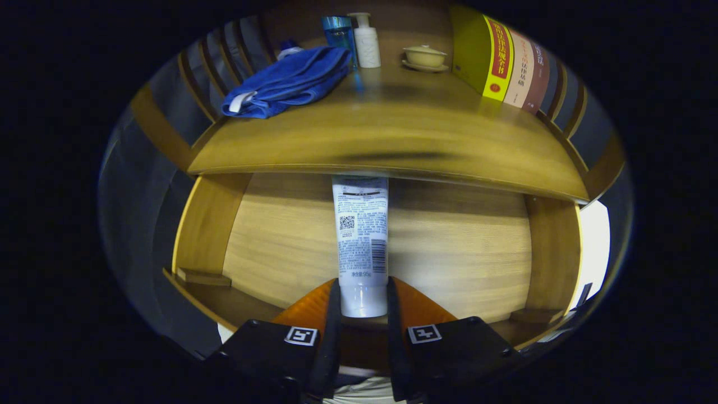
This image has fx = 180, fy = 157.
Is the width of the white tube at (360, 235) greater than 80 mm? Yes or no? No.
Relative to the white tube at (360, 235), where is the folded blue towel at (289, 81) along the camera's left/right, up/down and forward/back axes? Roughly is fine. 87 mm left, 198 mm up, 18 mm forward.
